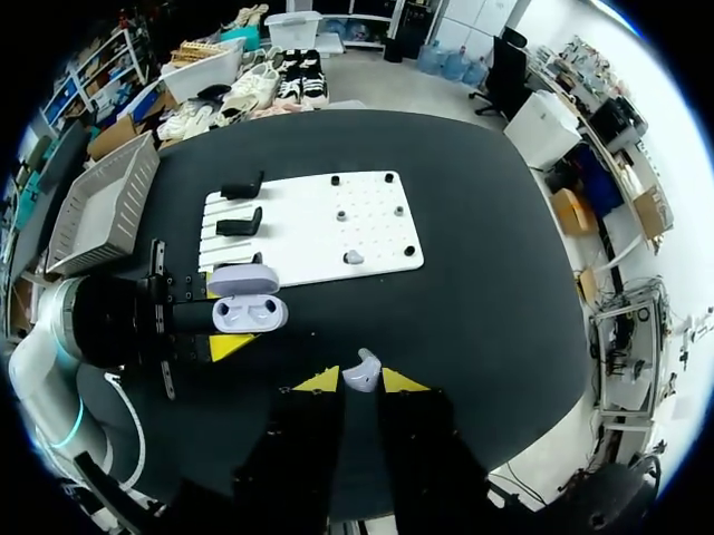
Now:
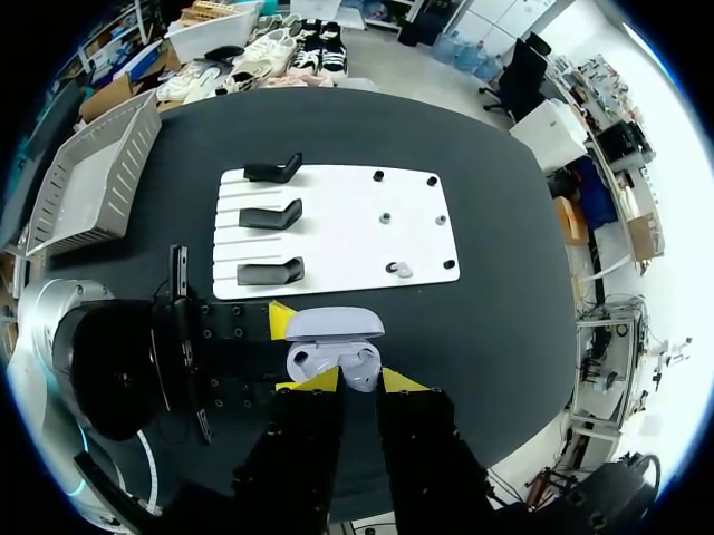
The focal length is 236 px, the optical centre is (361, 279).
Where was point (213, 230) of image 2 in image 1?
[199, 241]
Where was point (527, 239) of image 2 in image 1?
[505, 222]
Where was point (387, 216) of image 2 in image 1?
[342, 214]
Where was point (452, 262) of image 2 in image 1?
[412, 248]
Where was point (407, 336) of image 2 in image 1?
[370, 322]
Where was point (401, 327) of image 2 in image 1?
[362, 314]
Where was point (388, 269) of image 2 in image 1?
[345, 259]
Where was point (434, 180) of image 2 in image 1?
[391, 176]
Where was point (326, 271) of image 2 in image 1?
[287, 266]
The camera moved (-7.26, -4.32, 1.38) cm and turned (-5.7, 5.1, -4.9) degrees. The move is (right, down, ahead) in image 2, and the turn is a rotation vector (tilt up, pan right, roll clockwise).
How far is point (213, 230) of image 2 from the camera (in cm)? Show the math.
Match in image 1: (199, 241)
Lens distortion: too large to triangulate
Depth ≈ 23.4 cm
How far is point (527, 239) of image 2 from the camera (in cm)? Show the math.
Match in image 1: (505, 222)
Lens distortion: too large to triangulate
Depth ≈ 35.9 cm
